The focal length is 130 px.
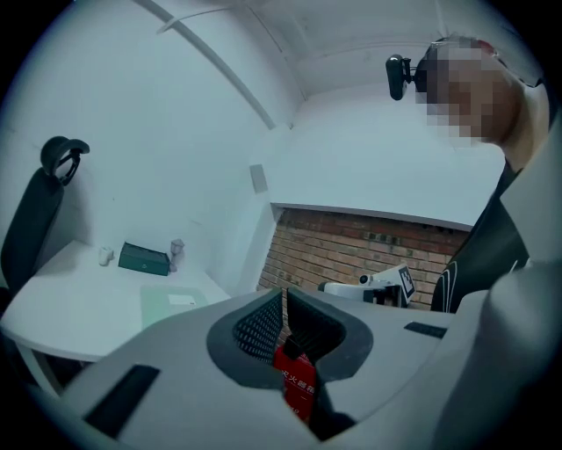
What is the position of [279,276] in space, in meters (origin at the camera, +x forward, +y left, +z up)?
(0.945, 0.010, -0.394)

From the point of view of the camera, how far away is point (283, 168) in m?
1.077

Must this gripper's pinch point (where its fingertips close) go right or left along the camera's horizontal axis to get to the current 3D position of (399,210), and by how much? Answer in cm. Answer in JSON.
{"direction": "right", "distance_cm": 61.4}

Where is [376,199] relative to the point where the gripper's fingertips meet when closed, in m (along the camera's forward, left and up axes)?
(0.530, -0.523, 0.190)

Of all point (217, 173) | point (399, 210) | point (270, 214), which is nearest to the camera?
point (399, 210)

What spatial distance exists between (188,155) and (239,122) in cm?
48.5

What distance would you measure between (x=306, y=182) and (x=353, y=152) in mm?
399

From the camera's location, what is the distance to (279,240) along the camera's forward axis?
3.476 feet

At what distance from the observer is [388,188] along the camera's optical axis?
61.5 cm

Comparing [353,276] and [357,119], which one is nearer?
[353,276]

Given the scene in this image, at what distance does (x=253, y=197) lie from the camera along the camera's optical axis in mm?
1081

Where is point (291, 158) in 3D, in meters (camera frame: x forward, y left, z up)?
(1.074, -0.087, 0.561)

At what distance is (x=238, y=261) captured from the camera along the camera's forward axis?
0.939 meters

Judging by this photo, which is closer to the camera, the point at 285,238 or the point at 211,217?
the point at 211,217

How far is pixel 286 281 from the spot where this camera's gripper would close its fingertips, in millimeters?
872

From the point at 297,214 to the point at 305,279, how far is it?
1.658ft

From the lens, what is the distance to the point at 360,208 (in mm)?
671

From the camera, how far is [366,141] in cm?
76.5

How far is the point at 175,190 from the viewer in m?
0.618

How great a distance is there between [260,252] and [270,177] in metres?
0.603

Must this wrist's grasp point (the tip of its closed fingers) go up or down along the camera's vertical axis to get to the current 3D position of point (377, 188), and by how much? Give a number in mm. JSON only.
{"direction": "up", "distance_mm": 255}

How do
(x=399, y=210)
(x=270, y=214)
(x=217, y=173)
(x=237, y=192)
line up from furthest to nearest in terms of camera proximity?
(x=270, y=214)
(x=237, y=192)
(x=217, y=173)
(x=399, y=210)

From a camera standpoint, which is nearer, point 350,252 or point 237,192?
point 350,252

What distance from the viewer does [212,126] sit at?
69.9 cm

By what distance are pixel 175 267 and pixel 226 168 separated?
716 millimetres

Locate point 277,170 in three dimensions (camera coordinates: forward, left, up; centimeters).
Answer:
(107.0, 2.6, 45.2)

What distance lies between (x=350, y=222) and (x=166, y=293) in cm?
103.8
